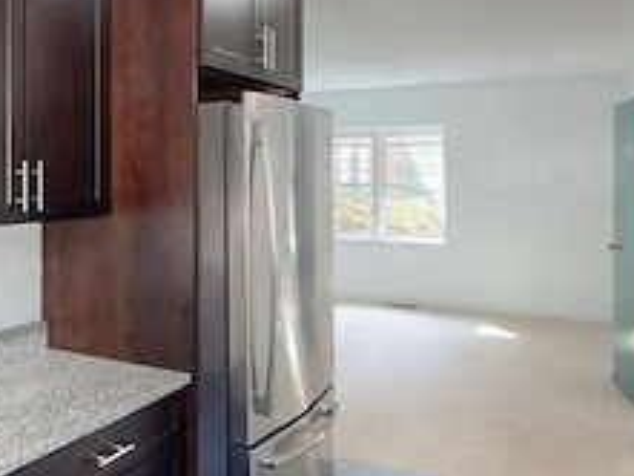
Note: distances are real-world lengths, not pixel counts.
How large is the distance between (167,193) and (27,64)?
586mm

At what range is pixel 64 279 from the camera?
2.47 metres

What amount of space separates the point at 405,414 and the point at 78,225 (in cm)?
303

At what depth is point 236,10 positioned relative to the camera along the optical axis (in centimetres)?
251

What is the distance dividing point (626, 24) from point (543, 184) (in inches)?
118

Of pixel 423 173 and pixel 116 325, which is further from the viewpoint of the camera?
pixel 423 173

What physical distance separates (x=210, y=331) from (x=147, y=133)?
69cm

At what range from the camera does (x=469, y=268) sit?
340 inches

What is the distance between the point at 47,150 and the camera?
207 cm

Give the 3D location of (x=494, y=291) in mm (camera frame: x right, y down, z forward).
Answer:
(1951, 632, 8525)

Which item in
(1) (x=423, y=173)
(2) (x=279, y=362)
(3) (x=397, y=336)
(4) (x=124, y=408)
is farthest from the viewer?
(1) (x=423, y=173)

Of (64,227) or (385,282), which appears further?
(385,282)

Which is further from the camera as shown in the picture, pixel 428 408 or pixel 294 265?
pixel 428 408

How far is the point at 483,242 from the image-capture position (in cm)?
855

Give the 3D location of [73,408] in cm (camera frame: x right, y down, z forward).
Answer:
(-69, 48, 188)

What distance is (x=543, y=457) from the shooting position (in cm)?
414

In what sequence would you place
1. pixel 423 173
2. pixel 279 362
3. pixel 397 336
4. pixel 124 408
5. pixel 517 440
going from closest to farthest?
pixel 124 408
pixel 279 362
pixel 517 440
pixel 397 336
pixel 423 173

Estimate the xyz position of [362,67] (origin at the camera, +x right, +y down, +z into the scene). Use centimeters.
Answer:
(38, -165, 712)

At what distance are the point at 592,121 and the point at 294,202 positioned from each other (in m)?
6.37

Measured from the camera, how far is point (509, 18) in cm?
516

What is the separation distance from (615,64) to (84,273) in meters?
6.38

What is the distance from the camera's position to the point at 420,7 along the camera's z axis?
4682 millimetres

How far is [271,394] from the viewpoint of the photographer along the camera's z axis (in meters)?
2.29
